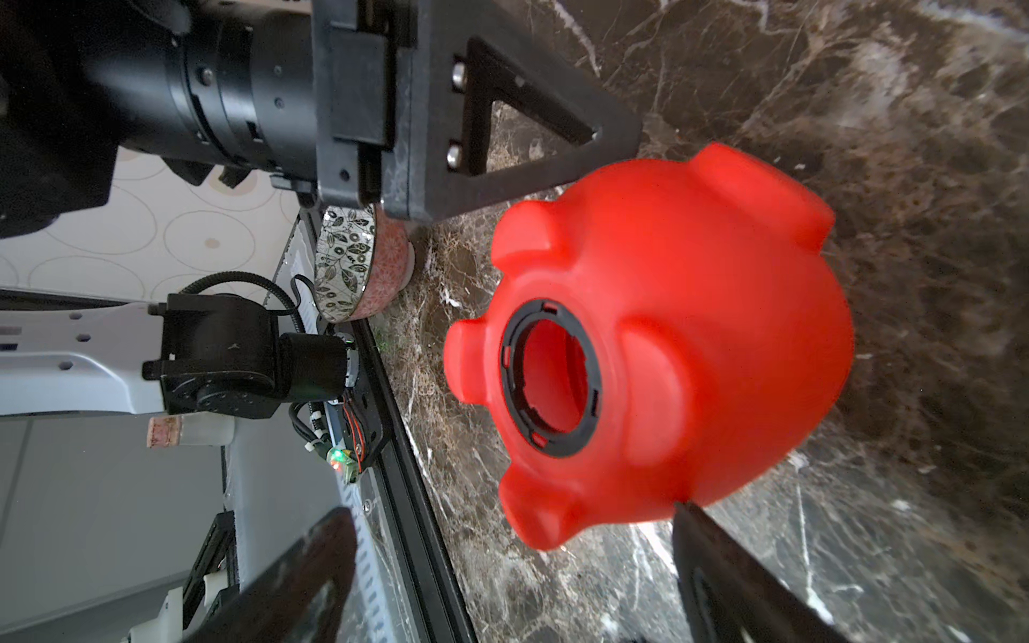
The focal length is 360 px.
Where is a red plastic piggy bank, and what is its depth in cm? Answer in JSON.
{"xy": [655, 356], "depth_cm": 7.7}
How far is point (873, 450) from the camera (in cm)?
12.6
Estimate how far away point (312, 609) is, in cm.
7.9
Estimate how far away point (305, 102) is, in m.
0.124
